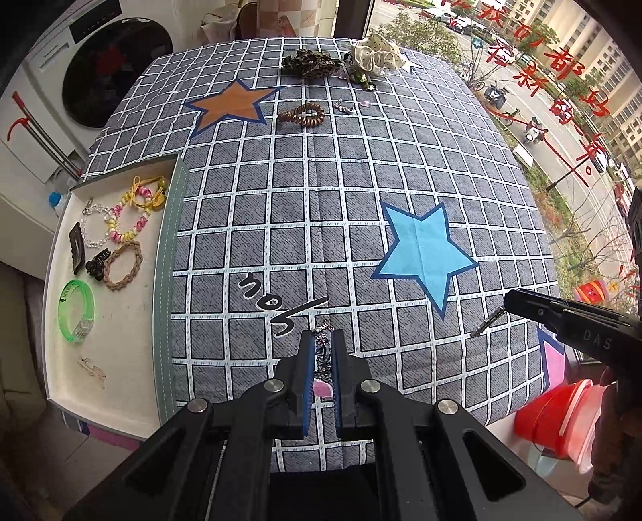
[INFO] point column 383, row 318 distance from point column 427, row 271 (mm): 72
[INFO] distance from camera to point column 315, row 324 (mm): 222
[INFO] Distance (point column 315, row 324, point column 419, row 316) (mm): 105
[INFO] est. distance point column 206, row 338 to point column 287, row 210 (mm): 152
[INFO] point column 427, row 271 depth estimate (mm): 247
[INFO] depth of point column 419, row 316 (mm): 233
[INFO] camera range to point column 206, row 338 (mm): 207
